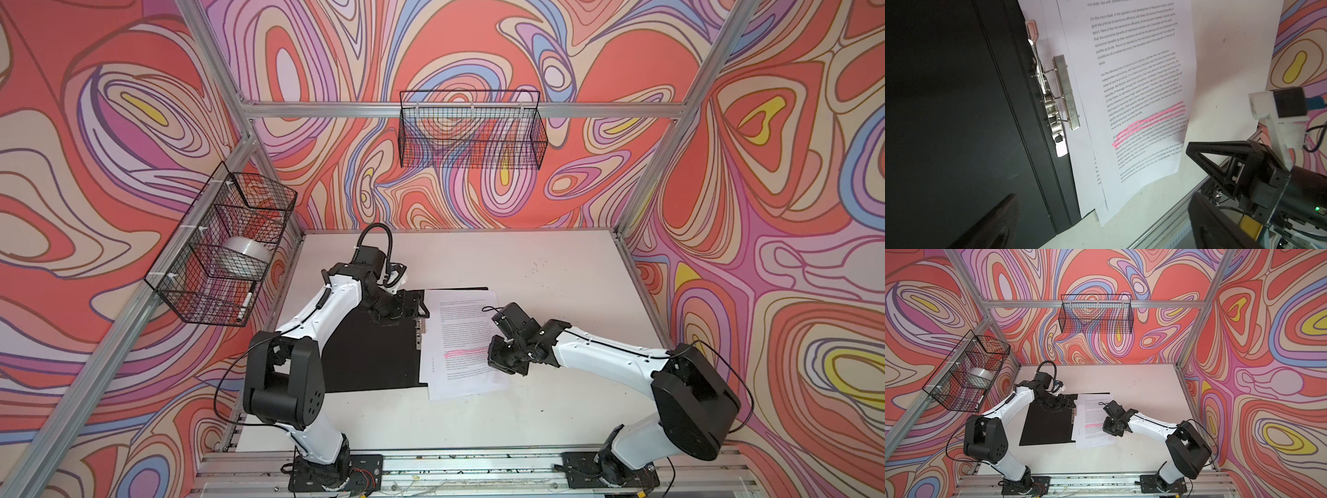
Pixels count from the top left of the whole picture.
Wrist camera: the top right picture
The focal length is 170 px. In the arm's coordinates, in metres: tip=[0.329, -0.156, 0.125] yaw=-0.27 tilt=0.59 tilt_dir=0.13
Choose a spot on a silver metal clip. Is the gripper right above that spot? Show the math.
Silver metal clip: pixel (1066, 91)
Where the gripper would land: (1046, 137)
Error right in the picture: about 0.017 m
Error up in the picture: about 0.048 m
Picture right, in the arm's axes = (cos(yaw), sin(yaw)) = (cos(-0.27), sin(-0.27)) = (0.964, -0.267)
Picture up, in the arm's axes = (-sin(yaw), cos(yaw)) = (0.267, 0.964)
Move = error right * picture right + error up * picture up = 0.017 * (0.964, -0.267) + 0.048 * (0.267, 0.964) = (0.029, 0.042) m
New position = tip + move = (0.329, -0.156) + (0.029, 0.042) = (0.358, -0.114) m
Length of the move = sqrt(0.029^2 + 0.042^2) = 0.051 m
Lined up (within 0.02 m)? 0.051 >= 0.02, so no
